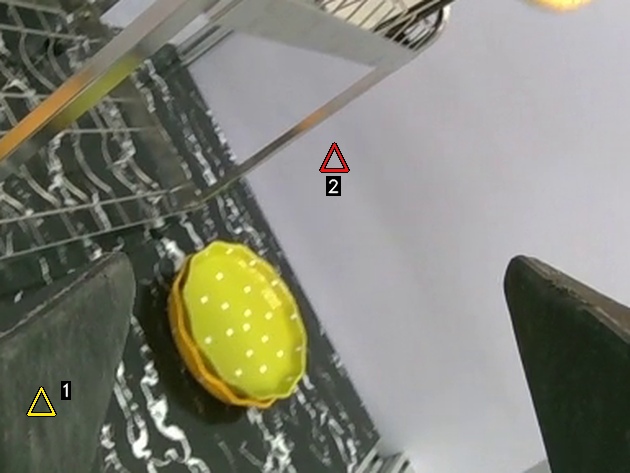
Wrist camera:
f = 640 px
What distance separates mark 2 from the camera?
38.6 inches.

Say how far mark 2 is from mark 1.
35.2 inches.

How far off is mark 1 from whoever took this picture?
4.0 inches.

